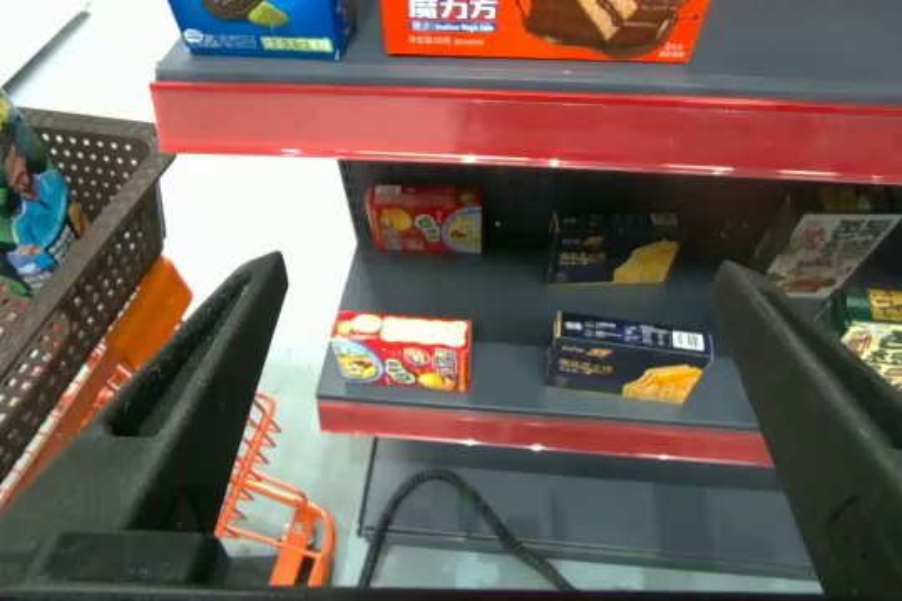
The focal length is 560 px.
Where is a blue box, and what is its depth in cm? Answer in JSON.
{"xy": [230, 27], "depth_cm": 30.6}
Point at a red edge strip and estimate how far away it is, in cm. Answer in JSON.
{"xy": [661, 442], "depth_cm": 65.9}
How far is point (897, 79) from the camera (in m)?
0.292
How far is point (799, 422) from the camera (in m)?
0.095
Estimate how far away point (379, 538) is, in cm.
92.2
